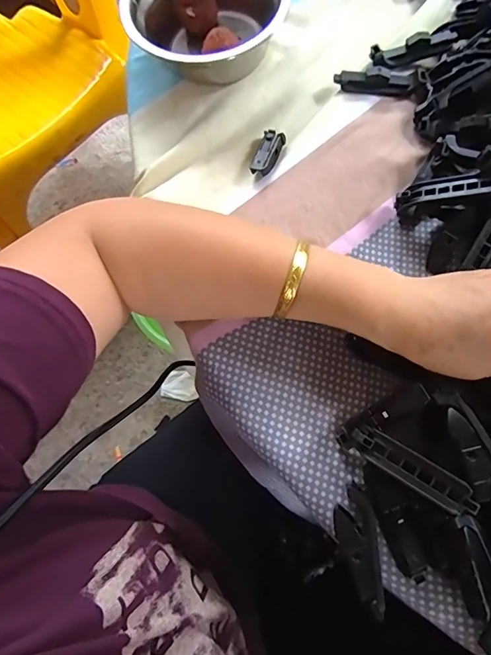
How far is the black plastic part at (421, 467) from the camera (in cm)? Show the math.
Endpoints: (352, 432), (478, 511)
Physical size ≈ 8.5 cm
Apparent size = √((478 − 352)² + (511 − 432)²) = 149 px
Focal length ≈ 420 px
Distance from the camera = focal length × physical size / apparent size = 420 × 8.5 / 149 = 24.0 cm
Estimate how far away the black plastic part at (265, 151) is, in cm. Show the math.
Endpoints: (280, 132), (260, 178)
Physical size ≈ 4.1 cm
Apparent size = √((280 − 260)² + (178 − 132)²) = 50 px
Distance from the camera = focal length × physical size / apparent size = 420 × 4.1 / 50 = 34.4 cm
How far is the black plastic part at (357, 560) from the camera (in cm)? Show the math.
Endpoints: (356, 483), (369, 614)
Physical size ≈ 7.9 cm
Apparent size = √((369 − 356)² + (614 − 483)²) = 132 px
Distance from the camera = focal length × physical size / apparent size = 420 × 7.9 / 132 = 25.1 cm
